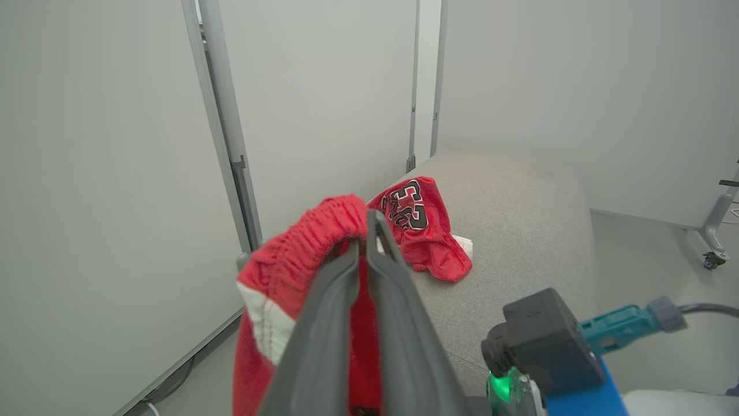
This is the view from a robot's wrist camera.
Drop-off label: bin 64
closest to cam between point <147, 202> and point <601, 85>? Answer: point <147, 202>
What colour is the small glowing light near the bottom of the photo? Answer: The small light is glowing green.
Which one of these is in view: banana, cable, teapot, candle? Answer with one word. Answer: Cable
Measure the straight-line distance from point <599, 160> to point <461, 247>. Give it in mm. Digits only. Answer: 1131
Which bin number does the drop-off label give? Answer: The label gives bin 64.
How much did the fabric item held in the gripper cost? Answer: Can't tell from the photo.
